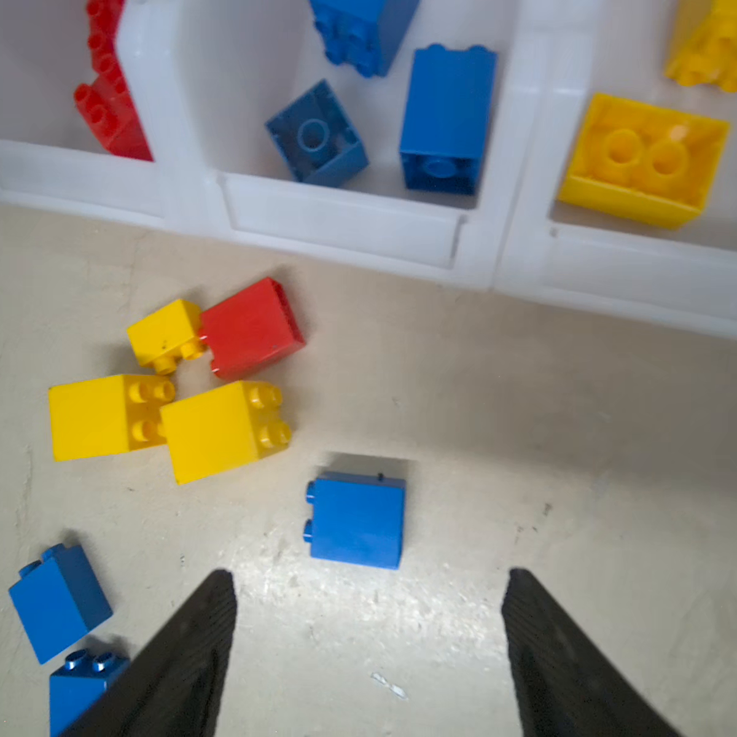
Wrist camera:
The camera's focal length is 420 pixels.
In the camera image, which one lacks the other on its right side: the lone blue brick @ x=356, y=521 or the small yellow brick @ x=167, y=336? the lone blue brick
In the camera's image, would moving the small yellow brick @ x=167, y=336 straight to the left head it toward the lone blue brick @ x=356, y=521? no
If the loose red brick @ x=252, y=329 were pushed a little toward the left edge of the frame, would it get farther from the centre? yes
